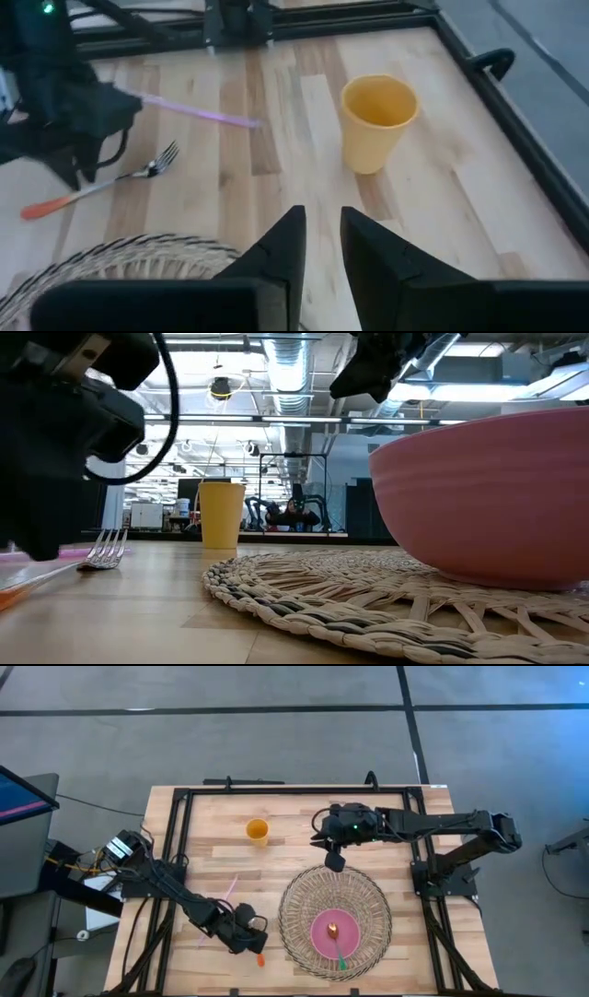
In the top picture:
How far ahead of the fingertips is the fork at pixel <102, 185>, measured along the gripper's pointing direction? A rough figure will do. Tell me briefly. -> Looks like 25 centimetres.
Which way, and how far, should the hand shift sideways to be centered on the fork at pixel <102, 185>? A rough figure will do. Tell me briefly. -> Something like 26 centimetres to the left.
